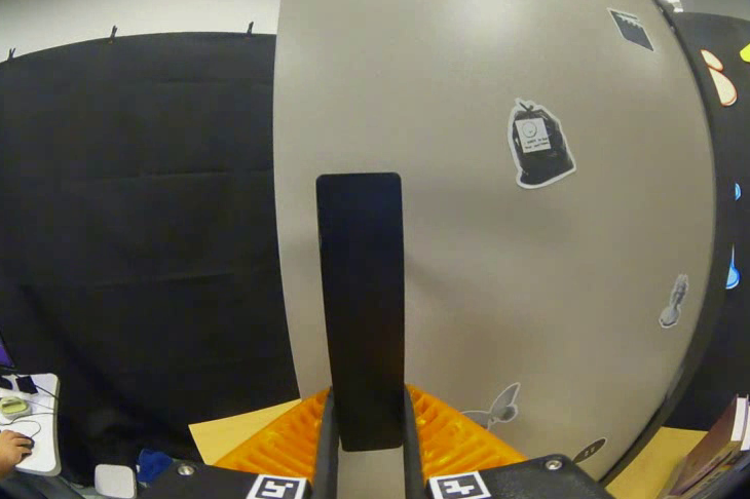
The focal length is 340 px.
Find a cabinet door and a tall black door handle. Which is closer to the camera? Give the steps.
Cabinet door: at (488, 173), depth ≈ 15.8 cm
Tall black door handle: at (361, 305), depth ≈ 11.7 cm
Comparison: 11.7 < 15.8
Closer: tall black door handle
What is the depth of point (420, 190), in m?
0.15
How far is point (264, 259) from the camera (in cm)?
111.3
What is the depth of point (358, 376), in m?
0.12
